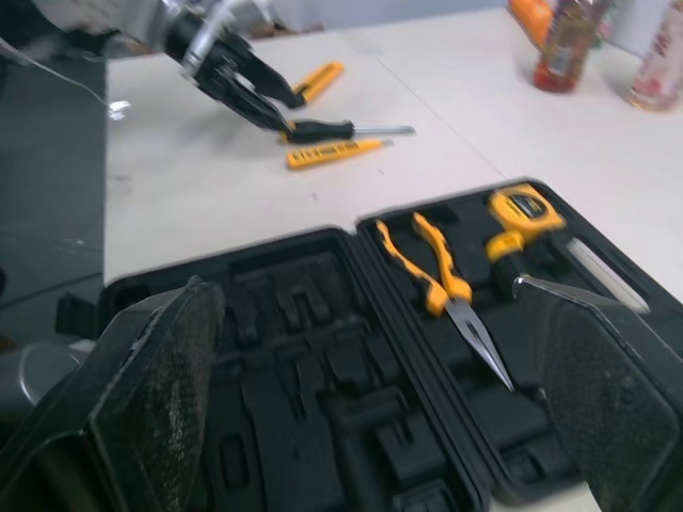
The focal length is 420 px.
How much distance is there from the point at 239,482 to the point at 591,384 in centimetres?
21.8

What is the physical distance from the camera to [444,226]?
356mm

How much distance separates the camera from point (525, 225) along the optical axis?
1.113 ft

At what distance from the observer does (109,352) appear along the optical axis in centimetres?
6.2

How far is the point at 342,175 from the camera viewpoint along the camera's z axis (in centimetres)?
43.9

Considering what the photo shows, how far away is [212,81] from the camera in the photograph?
408 millimetres

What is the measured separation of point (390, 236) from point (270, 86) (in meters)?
0.258

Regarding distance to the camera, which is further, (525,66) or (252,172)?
(525,66)

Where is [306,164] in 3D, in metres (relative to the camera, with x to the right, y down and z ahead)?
(-0.038, -0.096, 0.446)

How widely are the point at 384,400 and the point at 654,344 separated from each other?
0.208 m

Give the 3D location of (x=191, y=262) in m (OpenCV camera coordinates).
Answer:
(-0.117, 0.006, 0.324)

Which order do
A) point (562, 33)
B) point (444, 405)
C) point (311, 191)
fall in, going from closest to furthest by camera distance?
point (444, 405) < point (311, 191) < point (562, 33)

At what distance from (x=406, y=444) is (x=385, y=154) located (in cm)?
31.9

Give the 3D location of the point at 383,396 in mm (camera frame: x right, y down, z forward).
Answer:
(26, 87, 258)

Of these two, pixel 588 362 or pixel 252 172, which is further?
pixel 252 172

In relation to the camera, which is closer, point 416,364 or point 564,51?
point 416,364

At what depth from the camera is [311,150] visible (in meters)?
0.452

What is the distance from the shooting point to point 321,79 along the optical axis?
0.579 m

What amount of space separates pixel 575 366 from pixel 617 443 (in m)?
0.014

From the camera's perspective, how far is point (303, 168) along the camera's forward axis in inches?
17.61

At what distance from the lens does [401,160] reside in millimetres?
458

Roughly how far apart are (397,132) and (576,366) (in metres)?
0.454

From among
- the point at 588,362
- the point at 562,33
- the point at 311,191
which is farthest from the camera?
the point at 562,33
